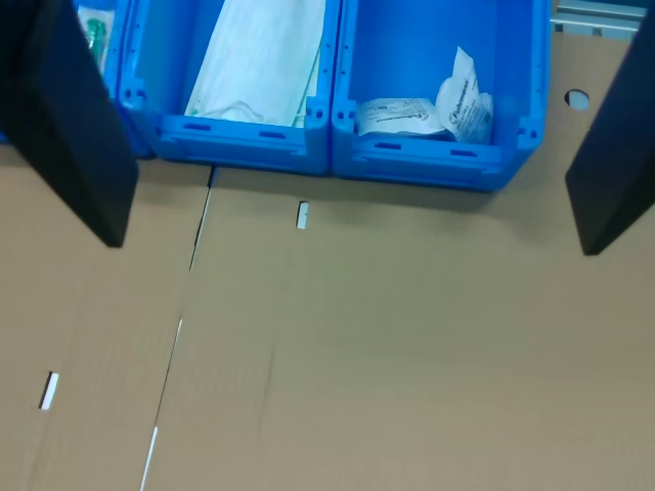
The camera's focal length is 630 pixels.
### I'd like the distance from the camera to the blue bins located at (435,165). Reply in plain English.
Roughly 19.8 inches.

### For this photo, is the spot at pixel (339,106) or the spot at pixel (542,149) closer to the camera? Reply in plain English.
The spot at pixel (339,106), by the look of it.

### Given the spot at pixel (108,443) and the spot at pixel (444,176), return the one farther from the camera. Reply in plain English.
That would be the spot at pixel (444,176).

